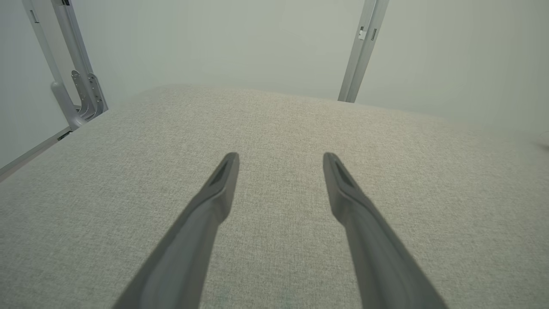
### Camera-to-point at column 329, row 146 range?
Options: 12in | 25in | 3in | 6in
12in

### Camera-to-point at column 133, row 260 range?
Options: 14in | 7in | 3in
7in

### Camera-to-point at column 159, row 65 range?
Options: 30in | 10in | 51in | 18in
30in

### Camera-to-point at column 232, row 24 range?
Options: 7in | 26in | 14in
26in

